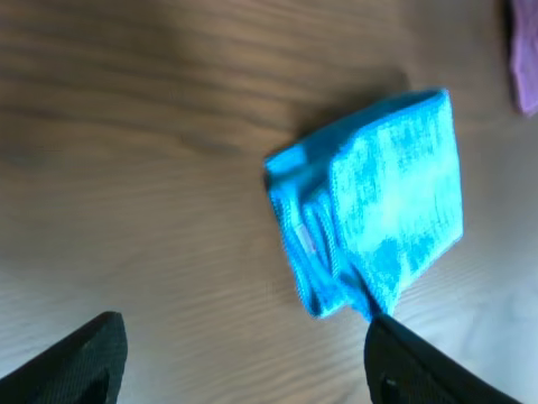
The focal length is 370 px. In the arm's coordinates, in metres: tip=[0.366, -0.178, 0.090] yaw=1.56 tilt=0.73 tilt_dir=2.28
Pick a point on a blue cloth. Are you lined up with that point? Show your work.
Blue cloth: at (365, 183)
Spot straight below the gripper: (125, 269)
Offset right in the picture ≈ 0.134 m
Offset up in the picture ≈ 0.045 m
Picture right, in the arm's axes = (cos(yaw), sin(yaw)) = (cos(1.56), sin(1.56)) = (0.011, 1.000)
Picture up, in the arm's axes = (-sin(yaw), cos(yaw)) = (-1.000, 0.011)
Move = offset right × picture right + offset up × picture up = 0.134 × (0.011, 1.000) + 0.045 × (-1.000, 0.011) = (-0.044, 0.134) m
Goal = tip + move = (0.366, -0.178) + (-0.044, 0.134) = (0.322, -0.044) m
Length of the move = √((-0.044)² + 0.134²) = 0.141 m
Lined up (within 0.02 m)? 0.141 ≥ 0.02, so no
